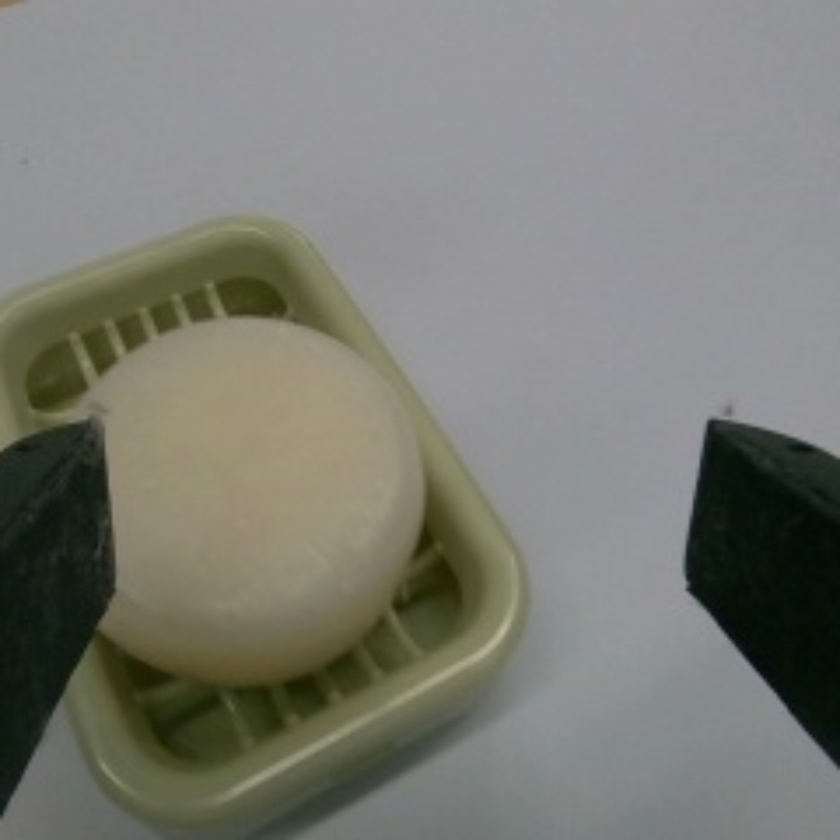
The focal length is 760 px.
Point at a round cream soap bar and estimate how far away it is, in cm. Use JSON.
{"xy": [250, 488], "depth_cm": 13.2}
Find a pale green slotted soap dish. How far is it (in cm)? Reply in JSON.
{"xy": [488, 579], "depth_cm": 14.1}
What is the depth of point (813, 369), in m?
0.20
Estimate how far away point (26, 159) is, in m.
0.24
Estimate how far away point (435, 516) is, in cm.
15.2
